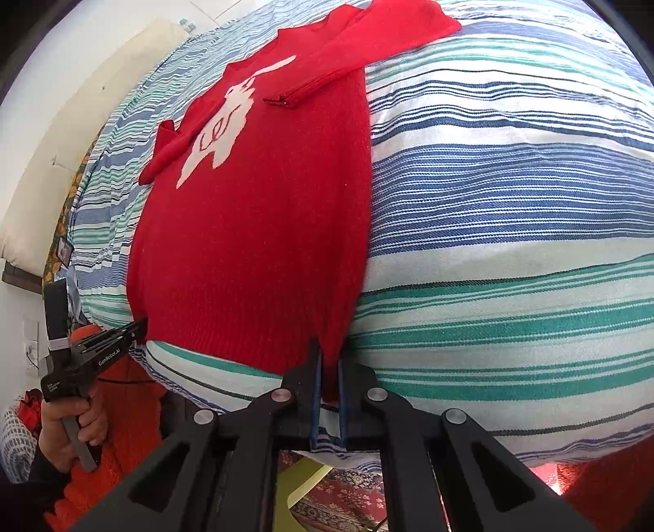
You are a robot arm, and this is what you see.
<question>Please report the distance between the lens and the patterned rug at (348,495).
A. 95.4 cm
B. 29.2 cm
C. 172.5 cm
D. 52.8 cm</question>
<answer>D</answer>
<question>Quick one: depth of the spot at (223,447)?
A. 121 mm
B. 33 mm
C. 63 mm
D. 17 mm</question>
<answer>C</answer>
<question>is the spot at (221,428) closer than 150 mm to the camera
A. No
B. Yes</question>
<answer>B</answer>
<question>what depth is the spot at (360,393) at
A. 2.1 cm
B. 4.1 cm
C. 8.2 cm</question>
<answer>C</answer>
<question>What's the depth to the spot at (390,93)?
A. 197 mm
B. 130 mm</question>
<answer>B</answer>
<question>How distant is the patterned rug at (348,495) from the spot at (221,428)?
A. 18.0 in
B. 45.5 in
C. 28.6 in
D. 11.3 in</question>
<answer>C</answer>
